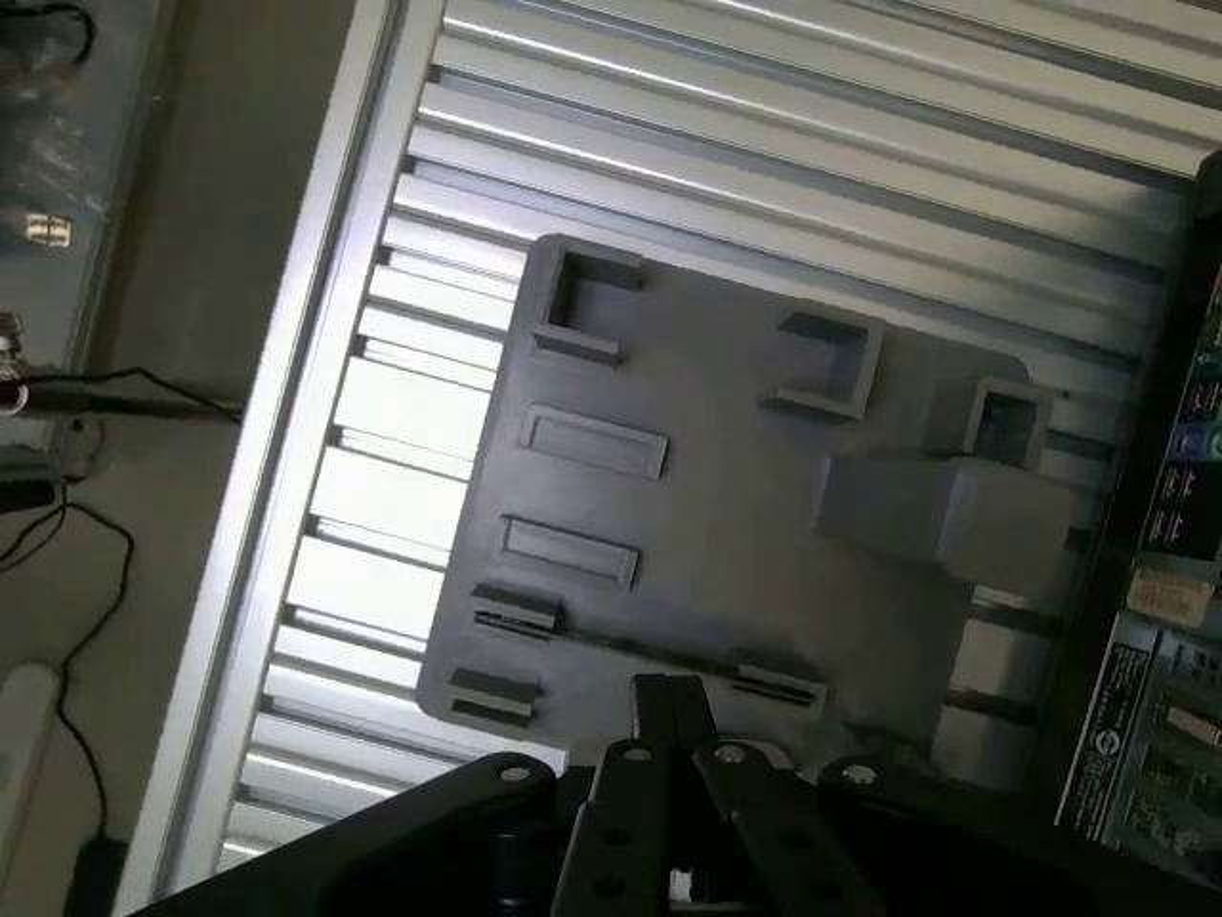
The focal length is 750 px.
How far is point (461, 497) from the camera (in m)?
0.319
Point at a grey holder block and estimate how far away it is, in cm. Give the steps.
Pixel: (990, 419)
Edge pixels: (928, 409), (1047, 428)
Size in pixels = √((1047 − 928)² + (428 − 409)²) = 121 px
Actual size ≈ 4.4 cm
Depth = focal length × actual size ÷ size in pixels = 750 × 4.4 ÷ 121 = 27.3 cm
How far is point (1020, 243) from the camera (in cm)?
32.0
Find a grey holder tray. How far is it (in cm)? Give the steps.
Pixel: (757, 491)
Edge pixels: (475, 470), (968, 597)
Size in pixels = √((968 − 475)² + (597 − 470)²) = 509 px
Actual size ≈ 21.5 cm
Depth = focal length × actual size ÷ size in pixels = 750 × 21.5 ÷ 509 = 31.7 cm
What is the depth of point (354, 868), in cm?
7.9
